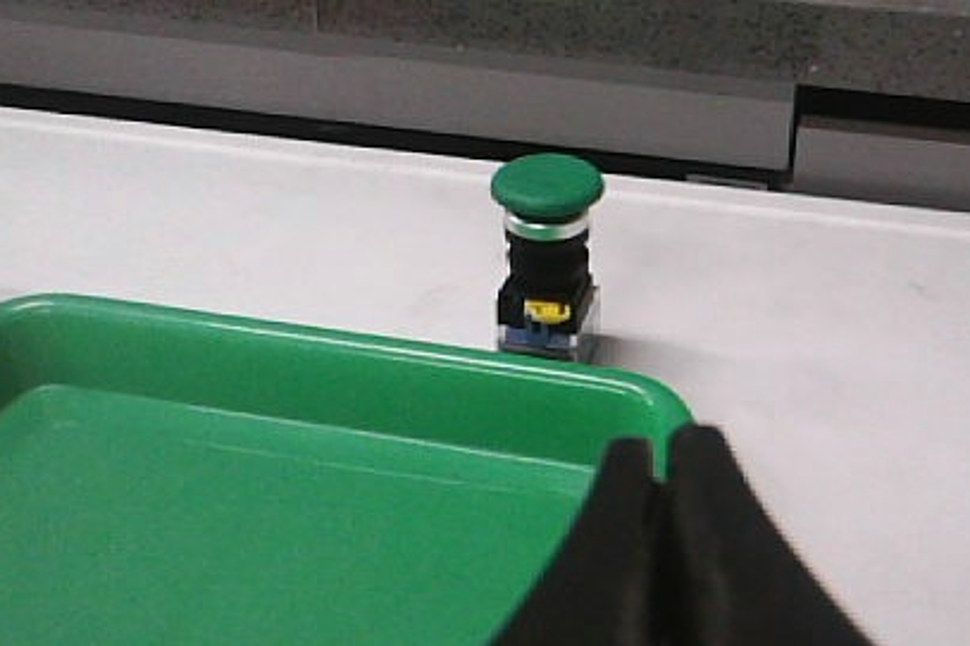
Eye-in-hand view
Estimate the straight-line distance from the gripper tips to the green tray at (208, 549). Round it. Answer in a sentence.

It's 27 centimetres.

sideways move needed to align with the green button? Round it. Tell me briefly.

Just about 4 centimetres to the left.

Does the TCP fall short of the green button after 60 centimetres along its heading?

No

